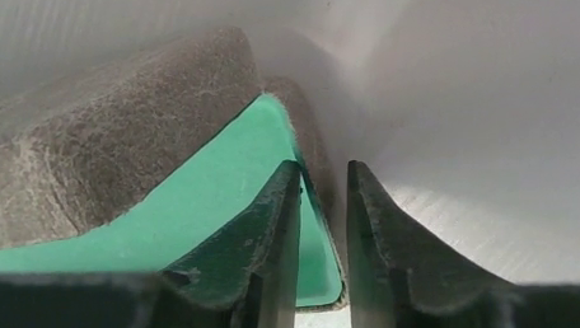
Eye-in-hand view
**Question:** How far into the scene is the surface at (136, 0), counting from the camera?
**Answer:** ~15.8 centimetres

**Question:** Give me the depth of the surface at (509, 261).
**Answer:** ~14.9 centimetres

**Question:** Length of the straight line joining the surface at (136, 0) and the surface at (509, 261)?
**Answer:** ~12.9 centimetres

